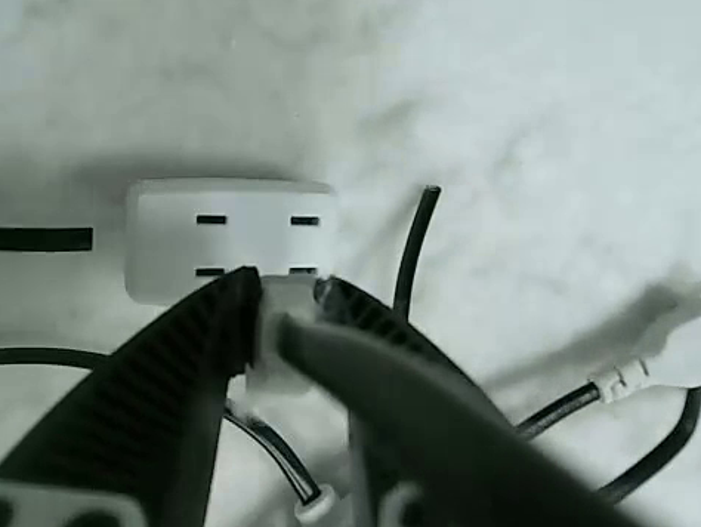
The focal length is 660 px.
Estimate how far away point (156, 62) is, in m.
0.17
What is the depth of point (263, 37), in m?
0.17
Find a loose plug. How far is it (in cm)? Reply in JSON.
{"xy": [697, 342], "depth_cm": 17.6}
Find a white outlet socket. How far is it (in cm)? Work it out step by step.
Pixel: (229, 240)
Opposite edges: (126, 241), (333, 241)
Size in pixels = 333 - 126 = 207 px
True size: about 4.9 cm
Distance = focal length * true size / size in pixels = 660 * 4.9 / 207 = 15.6 cm
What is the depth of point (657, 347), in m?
0.18
